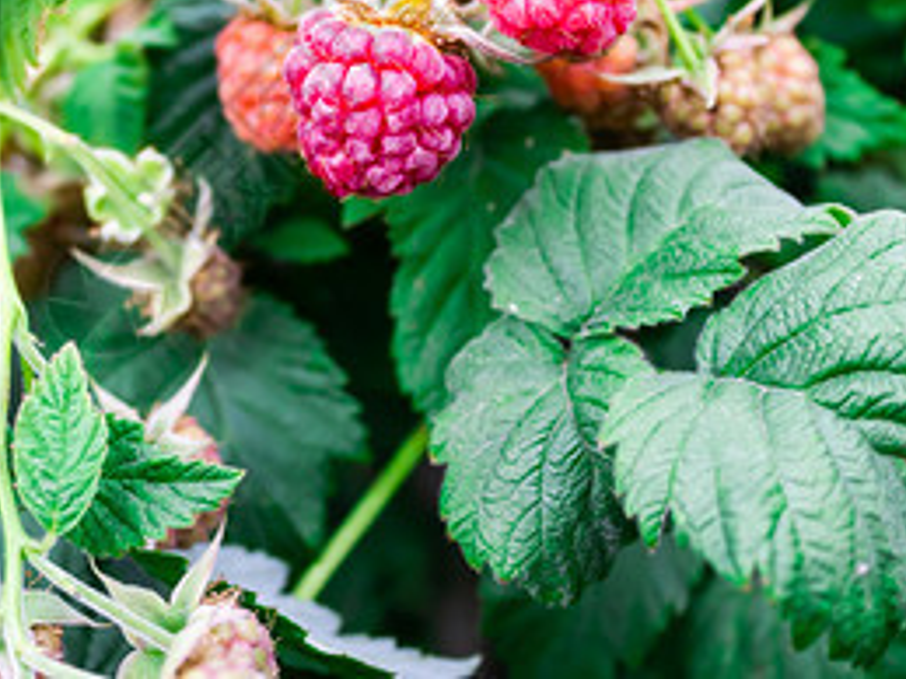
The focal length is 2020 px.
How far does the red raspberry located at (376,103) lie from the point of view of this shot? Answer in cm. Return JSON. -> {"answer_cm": 20}
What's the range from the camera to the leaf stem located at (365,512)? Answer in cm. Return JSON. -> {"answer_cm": 26}
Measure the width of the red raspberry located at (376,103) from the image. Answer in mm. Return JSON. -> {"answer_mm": 19}
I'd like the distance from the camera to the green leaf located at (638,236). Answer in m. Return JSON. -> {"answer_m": 0.22}
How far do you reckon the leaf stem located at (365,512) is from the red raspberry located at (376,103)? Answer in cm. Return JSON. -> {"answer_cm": 7}
